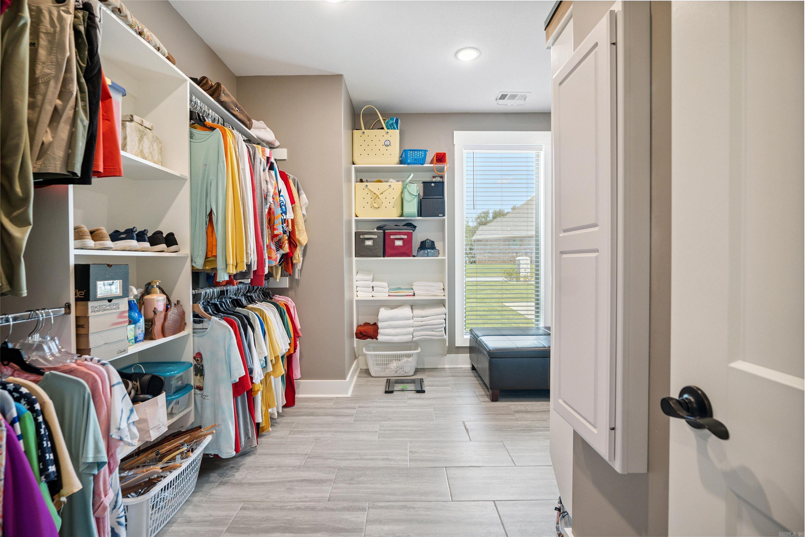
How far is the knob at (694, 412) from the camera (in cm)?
58.7
